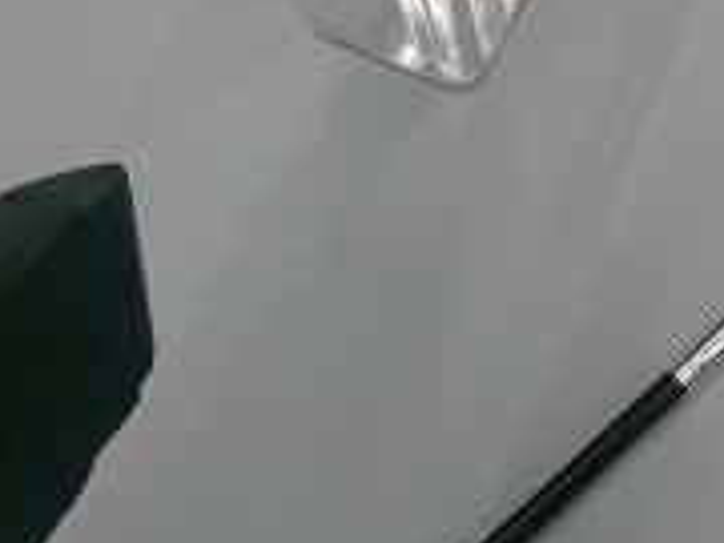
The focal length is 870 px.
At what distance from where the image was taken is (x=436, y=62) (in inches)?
9.54

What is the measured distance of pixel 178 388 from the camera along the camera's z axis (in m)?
0.251

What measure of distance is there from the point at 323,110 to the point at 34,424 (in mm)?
195

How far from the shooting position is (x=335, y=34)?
0.260 m

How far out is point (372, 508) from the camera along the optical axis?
227 millimetres

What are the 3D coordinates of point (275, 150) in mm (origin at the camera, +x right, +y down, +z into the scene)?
(-24, -36, 263)

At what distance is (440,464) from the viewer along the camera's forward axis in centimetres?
22.5

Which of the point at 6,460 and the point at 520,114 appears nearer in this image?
the point at 6,460

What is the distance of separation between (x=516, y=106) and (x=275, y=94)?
7.4 centimetres

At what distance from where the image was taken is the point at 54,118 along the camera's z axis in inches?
11.31

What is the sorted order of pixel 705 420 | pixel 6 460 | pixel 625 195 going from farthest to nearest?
pixel 625 195 → pixel 705 420 → pixel 6 460

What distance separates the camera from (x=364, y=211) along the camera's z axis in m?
0.250

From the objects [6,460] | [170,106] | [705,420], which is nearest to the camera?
[6,460]

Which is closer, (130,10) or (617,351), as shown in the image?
(617,351)

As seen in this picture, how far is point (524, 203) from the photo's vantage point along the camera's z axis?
0.781 feet

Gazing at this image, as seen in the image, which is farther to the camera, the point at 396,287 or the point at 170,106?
the point at 170,106

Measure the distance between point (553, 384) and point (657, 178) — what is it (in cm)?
6.3

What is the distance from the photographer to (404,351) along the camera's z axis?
23.6 cm

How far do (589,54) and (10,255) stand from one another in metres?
0.203

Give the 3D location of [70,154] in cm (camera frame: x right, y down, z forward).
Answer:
(-8.8, -3.6, 28.2)

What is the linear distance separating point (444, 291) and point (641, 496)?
0.074 meters

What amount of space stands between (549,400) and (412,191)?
7.0 centimetres

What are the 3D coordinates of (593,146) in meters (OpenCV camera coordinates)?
(0.065, -0.035, 0.237)
